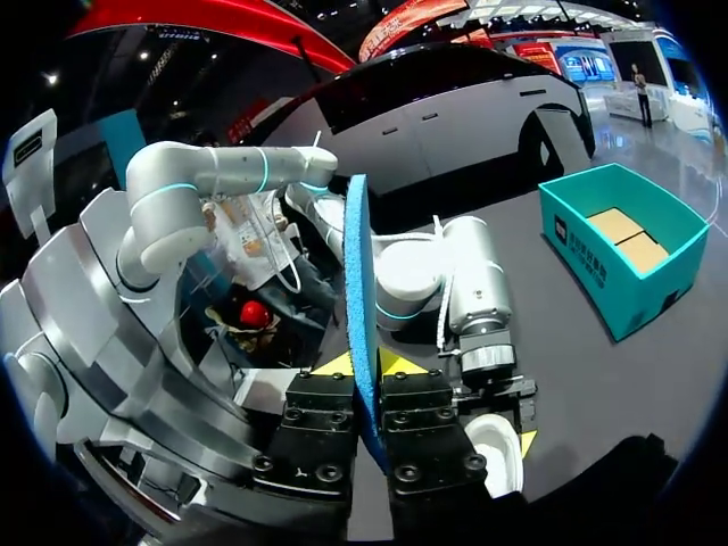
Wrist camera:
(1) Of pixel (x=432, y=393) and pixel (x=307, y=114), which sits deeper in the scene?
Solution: Pixel (x=307, y=114), I'd say.
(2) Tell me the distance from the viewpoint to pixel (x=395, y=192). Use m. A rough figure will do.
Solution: I'd estimate 2.5 meters.
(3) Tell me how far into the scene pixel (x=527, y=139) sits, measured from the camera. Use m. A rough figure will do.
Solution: Looks like 1.8 meters.
